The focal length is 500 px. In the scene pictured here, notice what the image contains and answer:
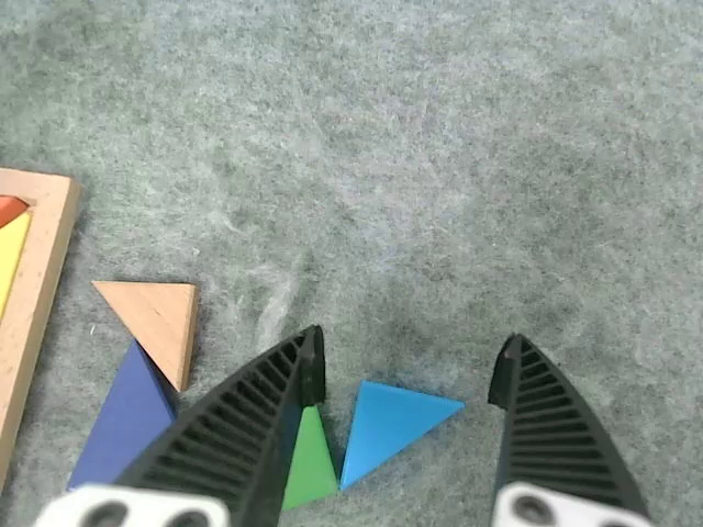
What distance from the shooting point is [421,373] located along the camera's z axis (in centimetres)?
18.0

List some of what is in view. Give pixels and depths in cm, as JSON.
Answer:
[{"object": "light blue triangle", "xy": [391, 423], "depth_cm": 16.9}]

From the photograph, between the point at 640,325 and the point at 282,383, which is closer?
the point at 282,383

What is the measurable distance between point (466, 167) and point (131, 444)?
0.158 m

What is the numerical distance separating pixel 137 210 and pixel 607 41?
0.688 ft

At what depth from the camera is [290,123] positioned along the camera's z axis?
0.662 feet

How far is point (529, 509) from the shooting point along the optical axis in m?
0.075

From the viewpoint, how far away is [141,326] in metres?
0.174

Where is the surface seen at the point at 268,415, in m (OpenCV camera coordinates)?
(-0.016, 0.032, 0.101)

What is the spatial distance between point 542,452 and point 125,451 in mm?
132

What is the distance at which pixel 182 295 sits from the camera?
177 mm

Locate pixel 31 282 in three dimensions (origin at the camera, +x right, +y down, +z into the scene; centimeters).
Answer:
(-11.2, 0.9, 17.8)

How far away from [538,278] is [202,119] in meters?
0.146

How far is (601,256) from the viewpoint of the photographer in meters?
0.194

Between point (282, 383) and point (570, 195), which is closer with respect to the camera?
point (282, 383)

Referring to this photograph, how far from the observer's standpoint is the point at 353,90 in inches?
8.15

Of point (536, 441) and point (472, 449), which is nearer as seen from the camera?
point (536, 441)

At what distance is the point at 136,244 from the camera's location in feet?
0.613
